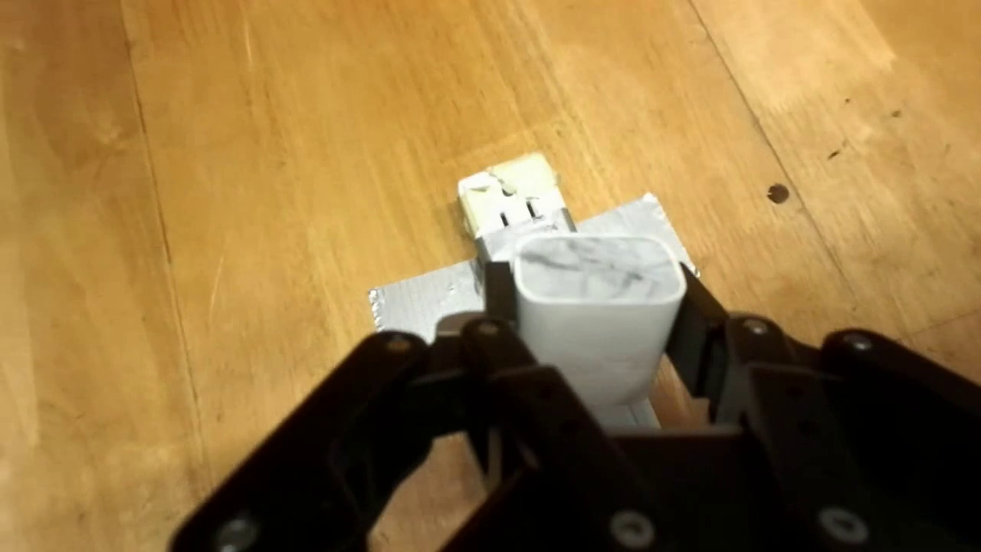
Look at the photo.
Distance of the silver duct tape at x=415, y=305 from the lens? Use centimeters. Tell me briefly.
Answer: Maybe 27.5 centimeters.
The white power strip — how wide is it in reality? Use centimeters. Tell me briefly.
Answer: I'd estimate 3.0 centimeters.
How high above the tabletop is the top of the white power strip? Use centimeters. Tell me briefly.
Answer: It reaches 3.0 centimeters.
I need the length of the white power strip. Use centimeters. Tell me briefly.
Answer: 4.6 centimeters.
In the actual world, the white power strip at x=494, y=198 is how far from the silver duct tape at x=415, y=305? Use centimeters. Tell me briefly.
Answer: Roughly 6.6 centimeters.
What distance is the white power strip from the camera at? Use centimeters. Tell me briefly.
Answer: The depth is 25.6 centimeters.
